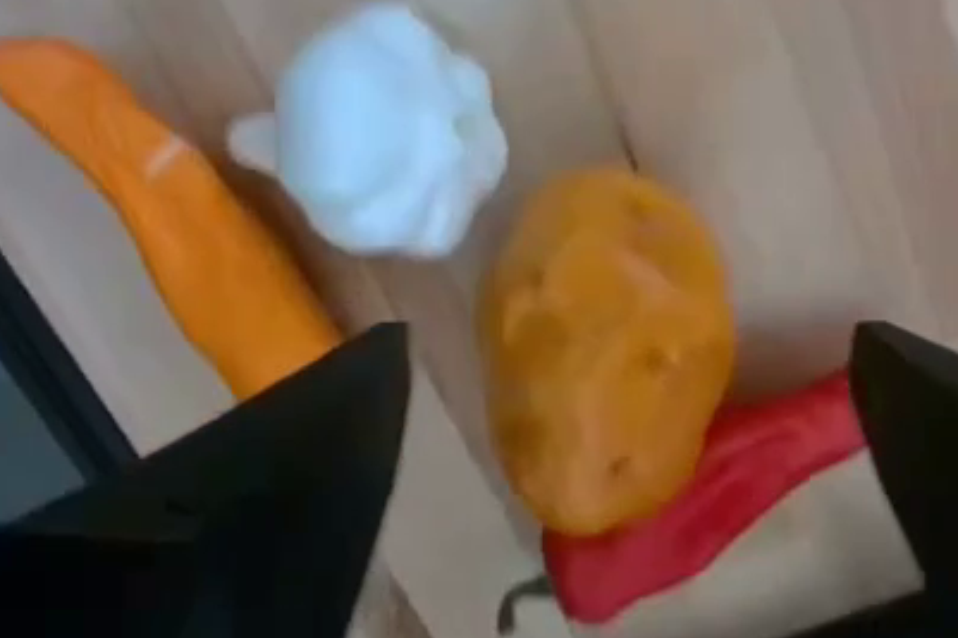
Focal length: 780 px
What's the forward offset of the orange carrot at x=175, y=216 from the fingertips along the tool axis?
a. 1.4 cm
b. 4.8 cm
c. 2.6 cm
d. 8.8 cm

d.

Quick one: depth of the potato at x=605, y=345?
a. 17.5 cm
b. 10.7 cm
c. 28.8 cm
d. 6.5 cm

a.

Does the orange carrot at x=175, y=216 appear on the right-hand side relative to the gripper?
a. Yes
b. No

b.

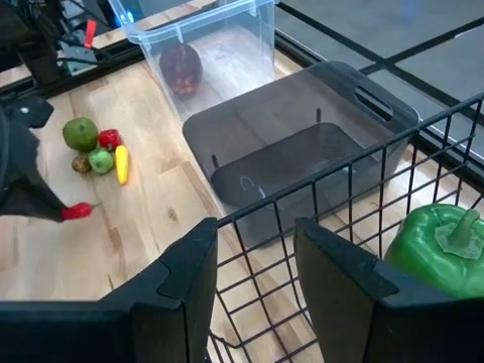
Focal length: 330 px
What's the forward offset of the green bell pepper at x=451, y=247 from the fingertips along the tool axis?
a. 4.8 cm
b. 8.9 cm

b.

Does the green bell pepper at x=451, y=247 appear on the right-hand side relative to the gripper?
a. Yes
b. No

a.

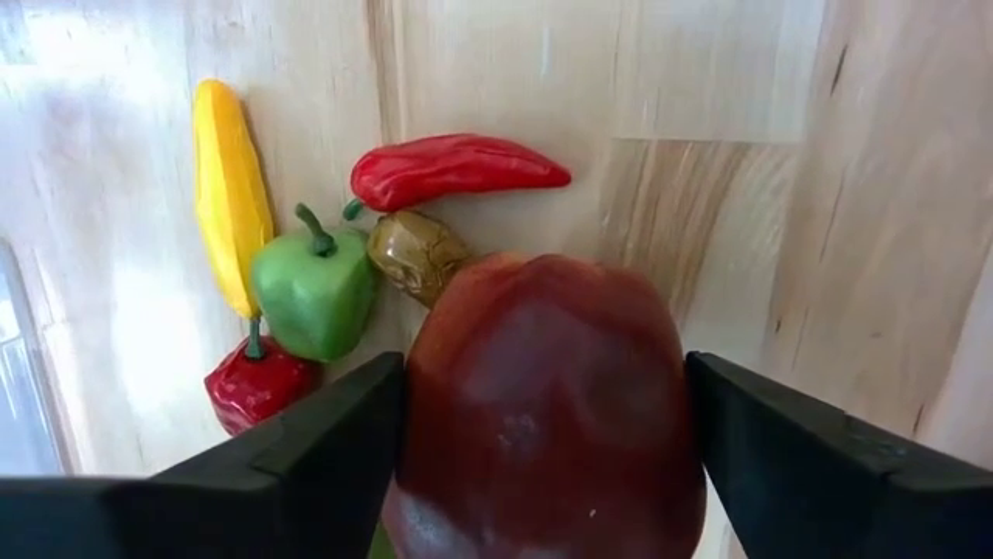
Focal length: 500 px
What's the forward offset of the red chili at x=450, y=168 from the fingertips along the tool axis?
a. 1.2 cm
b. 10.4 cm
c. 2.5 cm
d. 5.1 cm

c.

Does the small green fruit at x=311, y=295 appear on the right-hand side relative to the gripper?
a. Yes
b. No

b.

